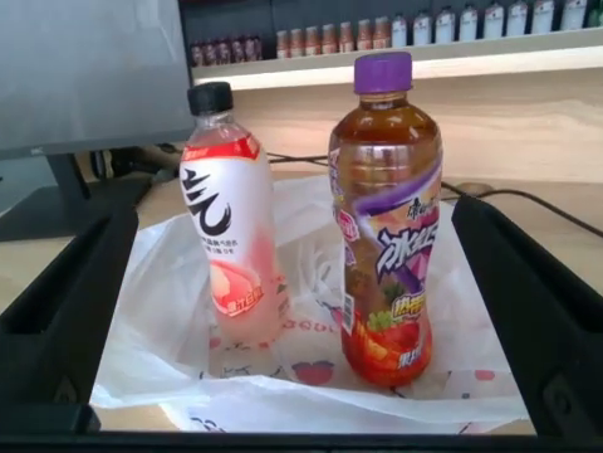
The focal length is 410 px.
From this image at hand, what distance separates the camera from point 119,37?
525 millimetres

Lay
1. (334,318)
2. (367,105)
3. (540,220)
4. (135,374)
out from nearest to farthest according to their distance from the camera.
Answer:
1. (367,105)
2. (135,374)
3. (334,318)
4. (540,220)

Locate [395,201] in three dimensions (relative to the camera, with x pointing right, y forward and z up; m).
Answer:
(0.049, 0.225, 0.013)

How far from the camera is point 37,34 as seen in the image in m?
0.53

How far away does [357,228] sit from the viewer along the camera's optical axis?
24.1 cm

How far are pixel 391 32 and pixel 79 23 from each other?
4.906ft

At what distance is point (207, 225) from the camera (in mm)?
288

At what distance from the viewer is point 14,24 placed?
1.718 feet

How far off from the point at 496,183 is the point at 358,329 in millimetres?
378

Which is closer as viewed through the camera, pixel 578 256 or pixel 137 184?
pixel 578 256

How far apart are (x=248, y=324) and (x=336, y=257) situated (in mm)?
110

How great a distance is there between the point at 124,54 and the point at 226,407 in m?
0.48

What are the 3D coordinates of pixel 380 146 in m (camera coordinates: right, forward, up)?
(0.041, 0.221, 0.042)

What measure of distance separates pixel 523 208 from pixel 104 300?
51.1 cm

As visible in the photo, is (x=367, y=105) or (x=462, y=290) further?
(x=462, y=290)

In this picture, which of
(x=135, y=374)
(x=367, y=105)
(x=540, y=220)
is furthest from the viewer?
(x=540, y=220)

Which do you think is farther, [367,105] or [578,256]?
[578,256]

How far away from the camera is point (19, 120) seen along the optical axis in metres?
0.56

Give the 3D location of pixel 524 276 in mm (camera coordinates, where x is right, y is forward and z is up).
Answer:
(47, 92, -11)

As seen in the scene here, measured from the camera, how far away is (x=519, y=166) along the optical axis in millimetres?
558

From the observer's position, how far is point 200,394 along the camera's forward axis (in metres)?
0.25

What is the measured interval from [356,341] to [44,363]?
246 millimetres

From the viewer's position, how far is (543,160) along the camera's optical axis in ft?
1.79
